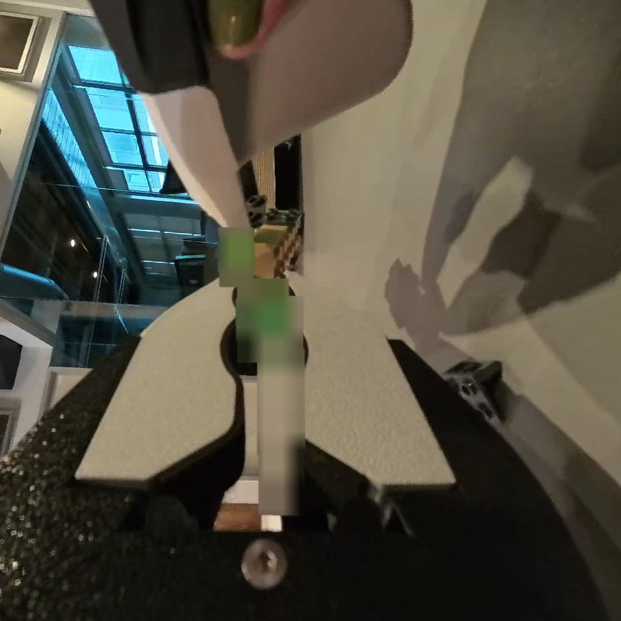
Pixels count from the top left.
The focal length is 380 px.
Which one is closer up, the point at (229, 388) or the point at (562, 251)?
the point at (229, 388)
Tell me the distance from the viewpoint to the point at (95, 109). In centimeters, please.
440 centimeters
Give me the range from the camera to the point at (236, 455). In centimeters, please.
7 centimeters
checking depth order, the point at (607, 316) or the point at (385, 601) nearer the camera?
the point at (385, 601)
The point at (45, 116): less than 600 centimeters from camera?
yes
